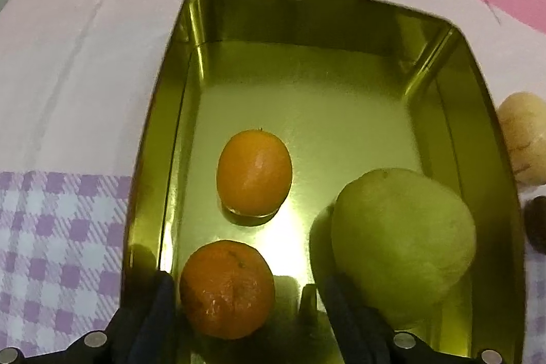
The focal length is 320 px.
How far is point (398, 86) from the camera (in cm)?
18.9
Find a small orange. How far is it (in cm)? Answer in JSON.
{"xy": [253, 175], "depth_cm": 13.7}
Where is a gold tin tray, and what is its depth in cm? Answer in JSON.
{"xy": [359, 84], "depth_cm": 18.9}
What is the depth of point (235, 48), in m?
0.197
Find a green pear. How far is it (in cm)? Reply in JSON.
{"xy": [402, 236], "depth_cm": 9.7}
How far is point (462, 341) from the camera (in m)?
0.139
